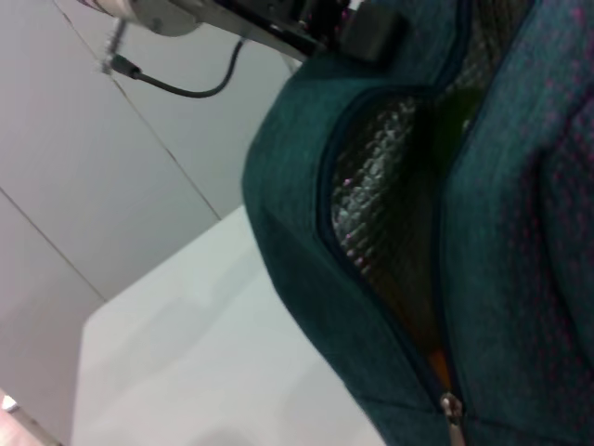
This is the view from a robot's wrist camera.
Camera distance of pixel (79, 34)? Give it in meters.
1.30
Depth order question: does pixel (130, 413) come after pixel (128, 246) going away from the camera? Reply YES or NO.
NO
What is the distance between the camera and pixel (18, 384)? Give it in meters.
1.52
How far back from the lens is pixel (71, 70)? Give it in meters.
1.32
